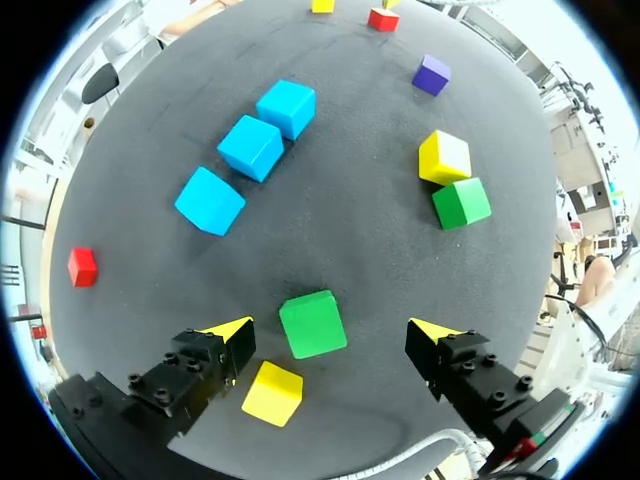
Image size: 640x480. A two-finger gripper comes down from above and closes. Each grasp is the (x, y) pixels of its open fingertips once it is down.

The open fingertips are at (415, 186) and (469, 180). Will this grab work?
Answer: Yes

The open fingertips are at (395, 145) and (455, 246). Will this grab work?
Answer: No

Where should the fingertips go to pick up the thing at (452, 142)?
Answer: [[417, 135], [475, 228]]

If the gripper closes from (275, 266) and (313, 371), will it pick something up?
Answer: Yes

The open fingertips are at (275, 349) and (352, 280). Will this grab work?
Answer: Yes

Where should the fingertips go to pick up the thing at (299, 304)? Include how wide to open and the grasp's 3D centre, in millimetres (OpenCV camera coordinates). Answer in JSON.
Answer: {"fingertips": [[273, 327], [354, 307]], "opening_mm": 53, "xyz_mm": [-10, 46, 127]}

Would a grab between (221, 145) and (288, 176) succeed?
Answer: Yes

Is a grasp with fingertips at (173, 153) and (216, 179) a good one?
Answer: No

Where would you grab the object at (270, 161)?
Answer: [[227, 131], [303, 166]]

